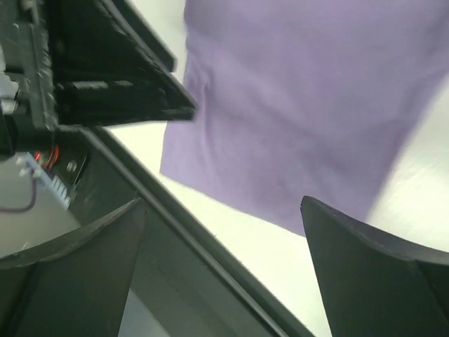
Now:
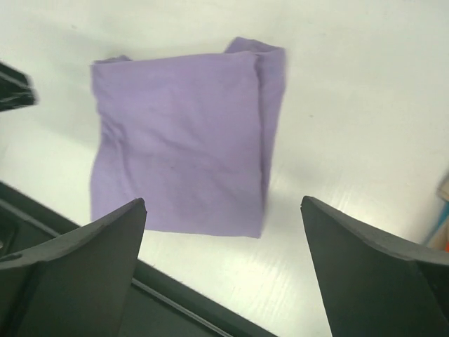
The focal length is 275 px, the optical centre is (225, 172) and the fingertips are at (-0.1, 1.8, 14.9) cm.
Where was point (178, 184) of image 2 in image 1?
[266, 163]
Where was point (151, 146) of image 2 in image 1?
[242, 107]
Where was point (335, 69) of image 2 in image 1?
out of view
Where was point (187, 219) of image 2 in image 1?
[267, 206]
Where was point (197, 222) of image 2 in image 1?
[277, 213]
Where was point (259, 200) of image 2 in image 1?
[364, 209]
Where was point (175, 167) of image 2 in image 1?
[266, 141]
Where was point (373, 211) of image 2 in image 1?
out of view
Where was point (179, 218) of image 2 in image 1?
[258, 203]
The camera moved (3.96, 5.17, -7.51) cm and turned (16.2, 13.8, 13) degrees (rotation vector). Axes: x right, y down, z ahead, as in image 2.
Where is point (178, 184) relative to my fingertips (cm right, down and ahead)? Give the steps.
Same point in image 1: (266, 163)
Lens distortion: small
Corrected for the turn = (266, 163) rotated by (-16.2, -13.8, -13) degrees = (206, 240)
Shift in y = 240 - 184 = 56 px
Pixels from centre = 240 - 172 = 68 px
Depth = (focal length * move down - pixels from centre * move ahead) / shift = (275 * 5.17 - 68 * (-7.51)) / 56 = (1421.75 - (-510.68)) / 56 = 1932.43 / 56 = 34.5 cm
Right of the camera = (x - centre x) * depth / focal length = (178 - 225) * 34.5 / 275 = -5.9 cm
Down from the camera = (y - centre y) * depth / focal length = (184 - 172) * 34.5 / 275 = 1.5 cm
Offset = (right, down, depth) - fingertips = (-5.9, 1.5, 34.5) - (-0.1, 1.8, 14.9) = (-5.8, -0.3, 19.6) cm
Between the fingers? no
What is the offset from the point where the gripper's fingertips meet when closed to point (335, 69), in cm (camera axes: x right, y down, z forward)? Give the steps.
Same point in image 1: out of view, so can't triangulate
Depth by eye ~ 32.0 cm
Right of the camera ~ 13.0 cm
Down from the camera ~ -12.1 cm
Offset = (right, down, depth) - fingertips = (13.0, -12.1, 32.0) - (-0.1, 1.8, 14.9) = (13.1, -13.9, 17.1) cm
Between the fingers? no
